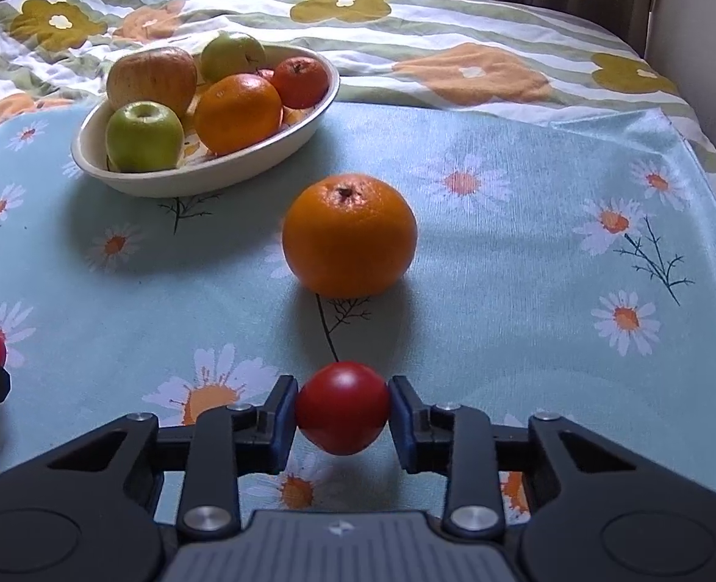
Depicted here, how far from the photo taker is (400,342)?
205 mm

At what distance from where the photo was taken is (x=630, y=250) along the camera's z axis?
0.234m

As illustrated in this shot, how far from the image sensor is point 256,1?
1.046 metres

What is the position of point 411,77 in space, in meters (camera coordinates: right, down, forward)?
(0.097, -0.375, 0.735)

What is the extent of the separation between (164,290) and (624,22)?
150.8 centimetres

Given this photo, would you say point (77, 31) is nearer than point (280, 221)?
No

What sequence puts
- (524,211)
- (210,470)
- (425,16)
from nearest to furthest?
(210,470)
(524,211)
(425,16)

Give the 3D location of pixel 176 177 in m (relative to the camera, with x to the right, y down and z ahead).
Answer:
(-0.101, -0.064, 0.236)

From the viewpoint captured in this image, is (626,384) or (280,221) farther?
(280,221)

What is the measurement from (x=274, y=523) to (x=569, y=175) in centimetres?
29.1

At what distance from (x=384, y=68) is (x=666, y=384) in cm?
76.4

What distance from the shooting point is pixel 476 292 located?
221 mm

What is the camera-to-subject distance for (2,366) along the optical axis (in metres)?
0.171

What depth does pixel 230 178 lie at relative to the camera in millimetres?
256

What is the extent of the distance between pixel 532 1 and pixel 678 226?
130.5cm

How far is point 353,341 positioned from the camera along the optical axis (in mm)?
205

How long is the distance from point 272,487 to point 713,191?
335mm

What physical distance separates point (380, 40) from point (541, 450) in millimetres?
965

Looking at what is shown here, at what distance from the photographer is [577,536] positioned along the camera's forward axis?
0.167 ft

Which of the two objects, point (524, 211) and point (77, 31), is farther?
point (77, 31)

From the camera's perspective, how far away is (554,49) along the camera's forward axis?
85.2cm

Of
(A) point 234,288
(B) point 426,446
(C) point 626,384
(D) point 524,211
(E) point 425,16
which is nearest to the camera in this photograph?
(B) point 426,446

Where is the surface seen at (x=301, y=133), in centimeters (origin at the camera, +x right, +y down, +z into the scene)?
(-3.4, -9.5, 26.4)
